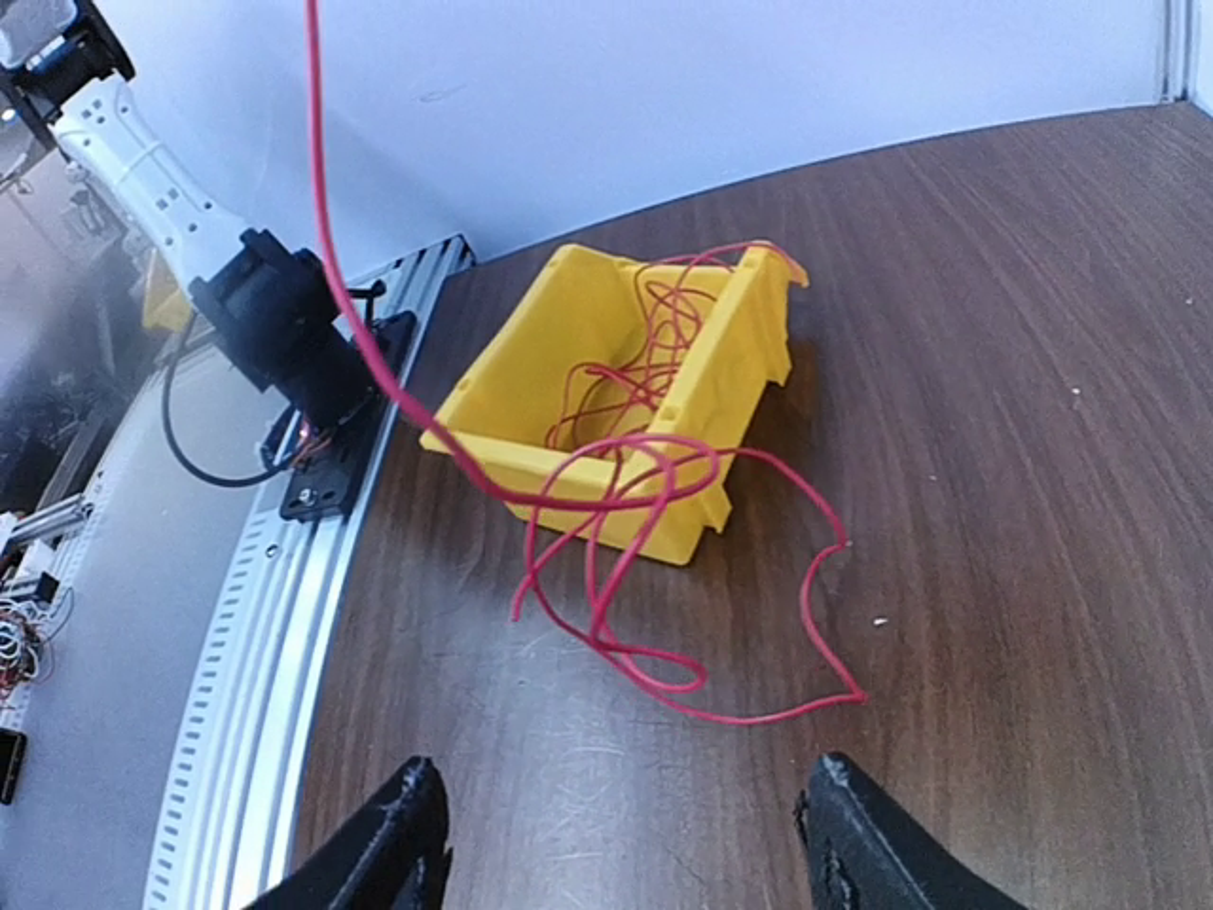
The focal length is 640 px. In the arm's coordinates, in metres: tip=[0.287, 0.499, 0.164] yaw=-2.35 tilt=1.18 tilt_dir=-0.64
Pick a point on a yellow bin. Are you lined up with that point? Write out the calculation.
Yellow bin: pixel (579, 313)
Spot straight below the gripper: (762, 863)
Error right in the picture: about -0.052 m
Error up in the picture: about 0.263 m
Picture right, in the arm's axes = (cos(yaw), sin(yaw)) = (cos(-2.35), sin(-2.35)) = (-0.703, -0.711)
Picture up, in the arm's axes = (-sin(yaw), cos(yaw)) = (0.711, -0.703)
Move = error right * picture right + error up * picture up = -0.052 * (-0.703, -0.711) + 0.263 * (0.711, -0.703) = (0.224, -0.148) m
New position = tip + move = (0.287, 0.499) + (0.224, -0.148) = (0.511, 0.351) m
Length of the move = sqrt(0.224^2 + (-0.148)^2) = 0.268 m
Lined up (within 0.02 m)? 0.268 >= 0.02, so no
